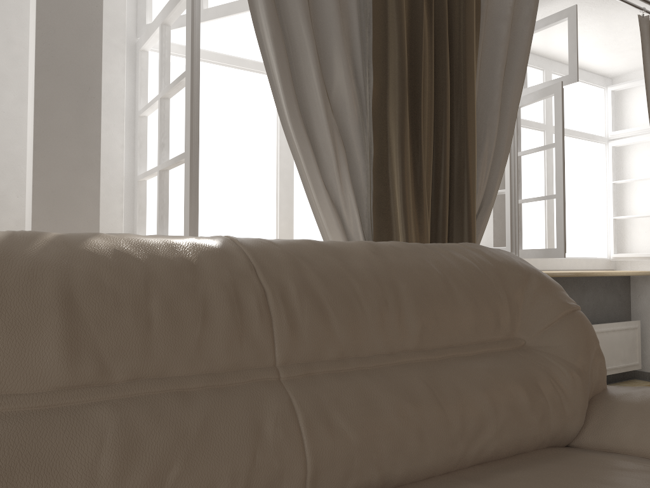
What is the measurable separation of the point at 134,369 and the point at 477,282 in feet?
2.54

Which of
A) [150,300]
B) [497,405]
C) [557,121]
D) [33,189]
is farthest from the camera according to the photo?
[557,121]

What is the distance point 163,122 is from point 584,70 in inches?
134

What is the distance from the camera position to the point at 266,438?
0.82 m

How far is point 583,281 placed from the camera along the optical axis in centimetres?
392

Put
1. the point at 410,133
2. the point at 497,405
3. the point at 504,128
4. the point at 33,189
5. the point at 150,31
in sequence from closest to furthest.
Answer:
the point at 497,405
the point at 33,189
the point at 410,133
the point at 150,31
the point at 504,128

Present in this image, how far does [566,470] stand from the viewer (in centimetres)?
101

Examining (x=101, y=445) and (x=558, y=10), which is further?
(x=558, y=10)

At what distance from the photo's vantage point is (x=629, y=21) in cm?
338

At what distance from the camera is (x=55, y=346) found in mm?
755

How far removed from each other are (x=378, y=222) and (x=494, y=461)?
1.00 meters

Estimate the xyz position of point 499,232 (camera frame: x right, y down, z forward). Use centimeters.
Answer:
(91, -6, 292)

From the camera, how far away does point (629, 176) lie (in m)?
4.27

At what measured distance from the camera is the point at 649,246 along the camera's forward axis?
163 inches

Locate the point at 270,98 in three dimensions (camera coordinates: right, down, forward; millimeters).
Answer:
(-277, -736, 2844)

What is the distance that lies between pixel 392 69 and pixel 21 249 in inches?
57.6

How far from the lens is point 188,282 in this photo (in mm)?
913

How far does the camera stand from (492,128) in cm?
236

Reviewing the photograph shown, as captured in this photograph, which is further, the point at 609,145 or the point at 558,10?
the point at 609,145

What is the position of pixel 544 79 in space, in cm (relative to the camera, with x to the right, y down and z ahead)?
(154, -115, 394)

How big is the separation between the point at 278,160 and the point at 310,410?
2.02m

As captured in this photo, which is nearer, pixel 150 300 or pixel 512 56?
pixel 150 300

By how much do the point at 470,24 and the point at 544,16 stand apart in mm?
1413
